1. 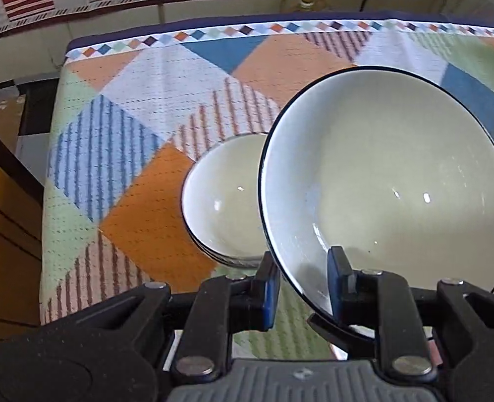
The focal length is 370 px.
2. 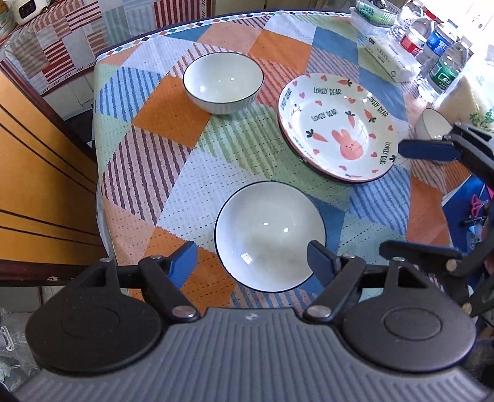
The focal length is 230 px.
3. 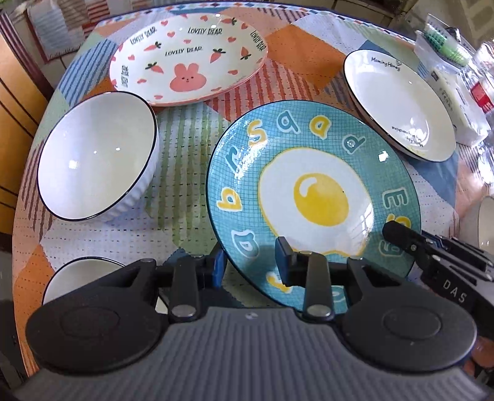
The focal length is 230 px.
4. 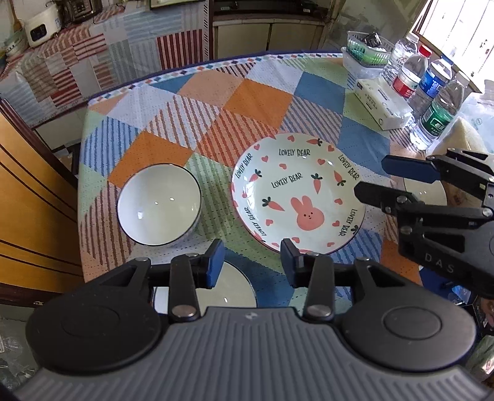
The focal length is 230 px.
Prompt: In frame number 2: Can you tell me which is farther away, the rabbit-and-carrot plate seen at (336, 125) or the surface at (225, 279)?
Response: The rabbit-and-carrot plate seen at (336, 125) is the more distant one.

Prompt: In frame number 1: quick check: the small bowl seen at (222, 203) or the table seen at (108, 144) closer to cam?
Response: The small bowl, it seems.

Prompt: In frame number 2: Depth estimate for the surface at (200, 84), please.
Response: It's about 333 millimeters away.

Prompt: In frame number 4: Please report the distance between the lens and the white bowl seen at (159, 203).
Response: Approximately 317 millimeters.

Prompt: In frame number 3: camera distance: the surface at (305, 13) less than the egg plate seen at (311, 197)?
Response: No.

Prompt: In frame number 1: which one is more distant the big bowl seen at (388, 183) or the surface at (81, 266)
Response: I think the surface at (81, 266).

